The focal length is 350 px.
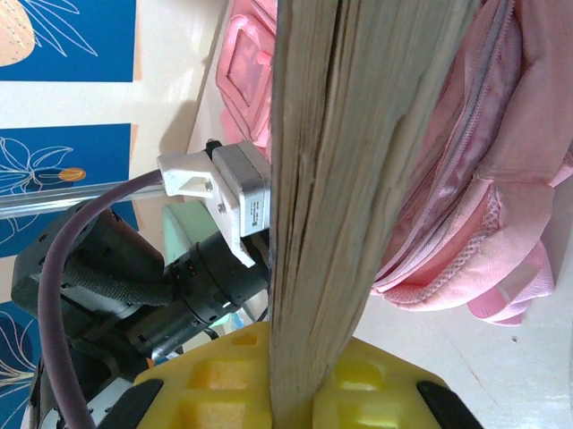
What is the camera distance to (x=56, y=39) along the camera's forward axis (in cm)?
55.4

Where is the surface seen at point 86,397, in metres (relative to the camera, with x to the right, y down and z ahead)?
(-0.124, 0.116, 0.218)

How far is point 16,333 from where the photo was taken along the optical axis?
75.7cm

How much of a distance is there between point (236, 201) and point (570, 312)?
0.220 metres

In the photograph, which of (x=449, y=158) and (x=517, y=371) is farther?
(x=517, y=371)

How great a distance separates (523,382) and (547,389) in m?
0.015

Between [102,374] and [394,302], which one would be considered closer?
[102,374]

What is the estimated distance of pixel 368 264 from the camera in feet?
0.191

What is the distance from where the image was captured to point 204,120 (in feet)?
2.421

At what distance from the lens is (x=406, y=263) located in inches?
9.32

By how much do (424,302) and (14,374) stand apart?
2.824 ft

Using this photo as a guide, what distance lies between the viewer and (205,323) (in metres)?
0.252

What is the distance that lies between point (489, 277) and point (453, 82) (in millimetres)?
117

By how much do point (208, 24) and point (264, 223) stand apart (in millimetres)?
554

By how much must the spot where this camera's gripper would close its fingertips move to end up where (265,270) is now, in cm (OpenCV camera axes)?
(-1.4, 0.6, 15.2)

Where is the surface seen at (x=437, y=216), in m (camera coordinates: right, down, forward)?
(0.094, 0.002, 0.213)

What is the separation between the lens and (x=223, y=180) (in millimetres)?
197

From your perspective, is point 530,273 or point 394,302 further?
point 394,302

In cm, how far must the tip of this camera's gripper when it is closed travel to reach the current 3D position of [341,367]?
2.6

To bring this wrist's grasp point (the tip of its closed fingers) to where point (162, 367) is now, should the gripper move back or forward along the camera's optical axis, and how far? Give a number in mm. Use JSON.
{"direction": "back", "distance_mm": 25}

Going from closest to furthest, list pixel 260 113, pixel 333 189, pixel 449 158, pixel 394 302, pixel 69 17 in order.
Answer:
1. pixel 333 189
2. pixel 449 158
3. pixel 394 302
4. pixel 260 113
5. pixel 69 17

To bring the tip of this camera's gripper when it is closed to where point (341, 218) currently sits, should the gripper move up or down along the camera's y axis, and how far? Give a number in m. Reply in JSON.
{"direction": "up", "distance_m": 0.033}

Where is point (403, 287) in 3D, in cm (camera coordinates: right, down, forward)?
(8.7, 5.4, 25.4)

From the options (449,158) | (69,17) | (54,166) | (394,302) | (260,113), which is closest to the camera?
(449,158)

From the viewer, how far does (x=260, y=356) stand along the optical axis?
0.072 metres

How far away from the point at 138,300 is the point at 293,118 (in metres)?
0.206

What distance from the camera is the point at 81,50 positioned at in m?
0.586
